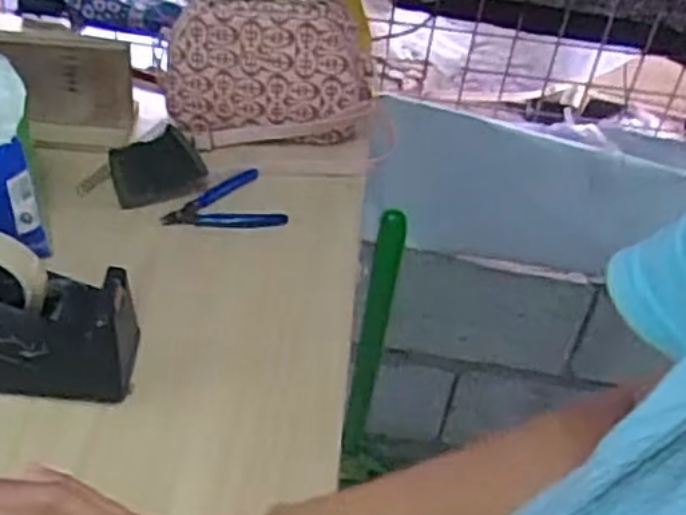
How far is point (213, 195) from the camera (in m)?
0.868
